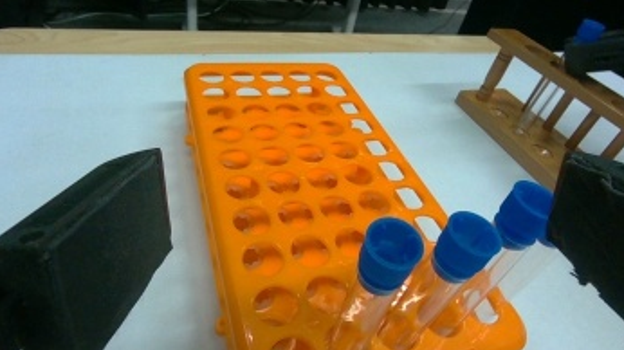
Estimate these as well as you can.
the small blue cap at pixel (394,244) width, estimated	1.4 cm
the small blue cap at pixel (394,244) long side	2.1 cm
